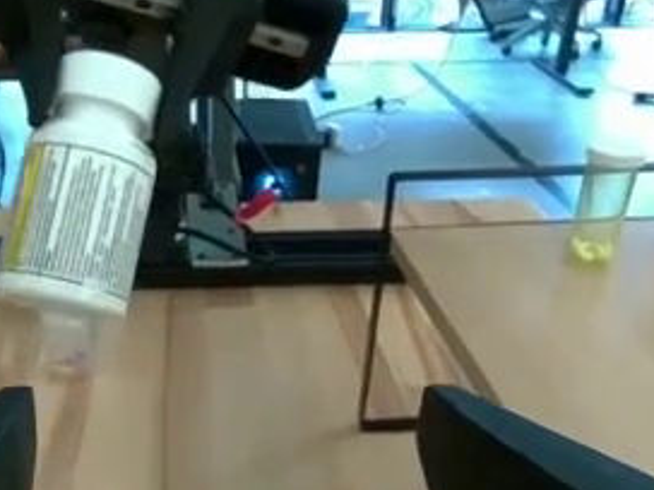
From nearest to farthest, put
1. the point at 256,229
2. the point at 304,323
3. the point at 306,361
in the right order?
the point at 306,361
the point at 304,323
the point at 256,229

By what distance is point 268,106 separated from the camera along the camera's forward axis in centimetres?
232.2

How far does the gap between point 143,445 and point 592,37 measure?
16.182 feet

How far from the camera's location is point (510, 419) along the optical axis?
3.95 inches

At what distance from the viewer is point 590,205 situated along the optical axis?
430 millimetres

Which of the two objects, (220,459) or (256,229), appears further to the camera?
(256,229)

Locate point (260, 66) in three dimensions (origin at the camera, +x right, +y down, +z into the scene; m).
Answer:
(-0.031, -0.080, 0.358)

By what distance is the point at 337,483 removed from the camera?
475 mm

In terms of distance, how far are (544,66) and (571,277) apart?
4.49 m

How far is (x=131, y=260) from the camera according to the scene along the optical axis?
0.28 m

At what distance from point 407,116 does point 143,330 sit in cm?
324.3

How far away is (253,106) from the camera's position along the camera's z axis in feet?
7.60

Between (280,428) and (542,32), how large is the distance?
4643 millimetres

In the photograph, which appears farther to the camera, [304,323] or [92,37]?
[304,323]

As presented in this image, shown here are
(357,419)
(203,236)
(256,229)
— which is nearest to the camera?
(357,419)

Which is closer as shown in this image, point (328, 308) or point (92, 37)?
point (92, 37)

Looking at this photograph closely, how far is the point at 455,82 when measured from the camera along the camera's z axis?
4.28 metres

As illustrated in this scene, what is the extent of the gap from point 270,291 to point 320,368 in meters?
0.12

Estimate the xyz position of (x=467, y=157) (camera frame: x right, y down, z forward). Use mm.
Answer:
(531, -341, 3278)

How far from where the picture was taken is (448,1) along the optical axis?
4.79 metres

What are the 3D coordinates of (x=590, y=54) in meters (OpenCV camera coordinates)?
(1.467, -1.088, 4.922)

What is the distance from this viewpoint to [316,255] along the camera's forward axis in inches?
28.14

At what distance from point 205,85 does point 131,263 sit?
0.269 ft
